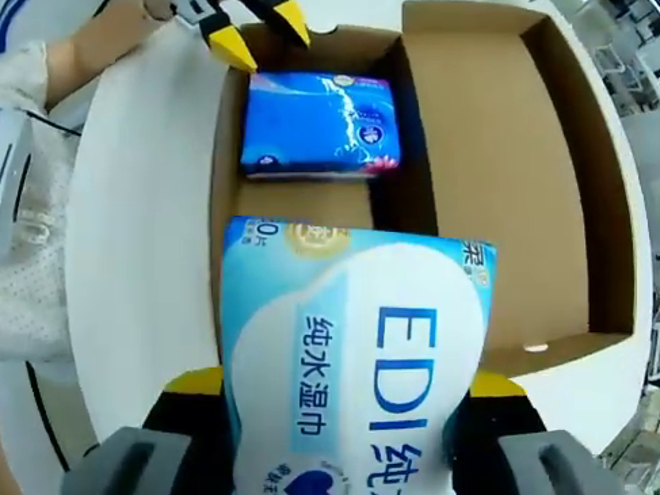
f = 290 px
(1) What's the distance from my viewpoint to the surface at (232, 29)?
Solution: Looks like 16.3 centimeters.
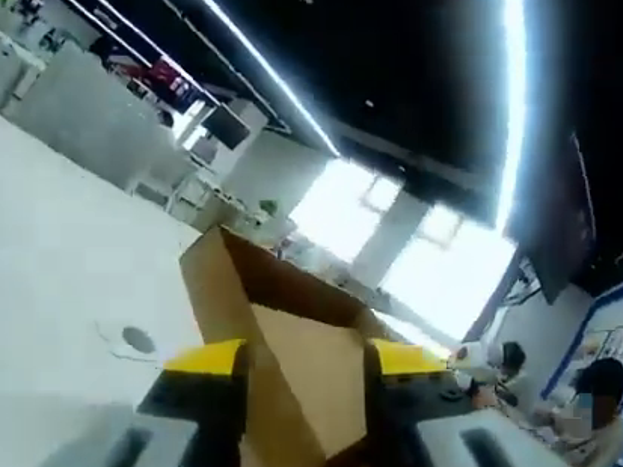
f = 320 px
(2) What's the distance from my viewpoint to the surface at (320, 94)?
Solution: Looks like 408.3 centimeters.
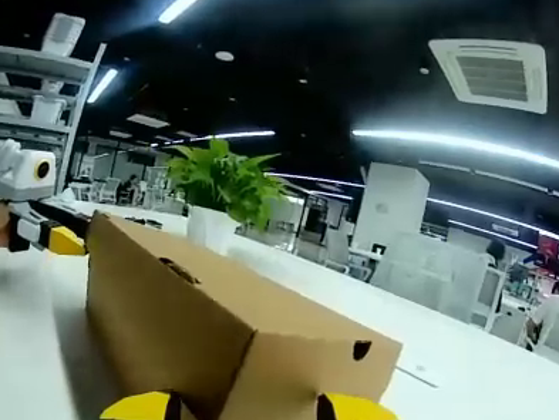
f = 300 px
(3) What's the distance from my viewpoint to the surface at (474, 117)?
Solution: Looks like 276.9 centimeters.
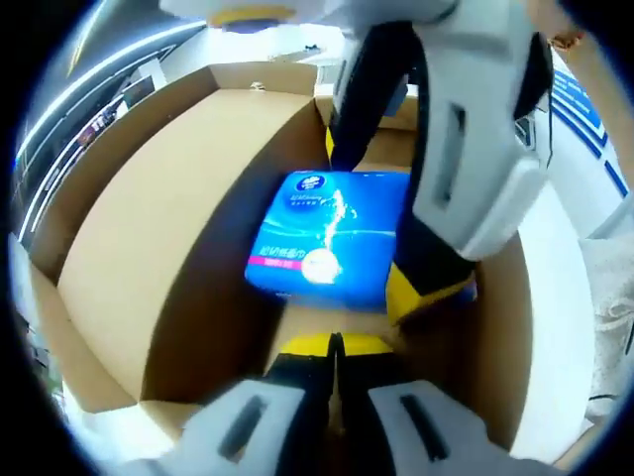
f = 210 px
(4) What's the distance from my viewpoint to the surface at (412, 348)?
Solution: Looks like 12.5 centimeters.
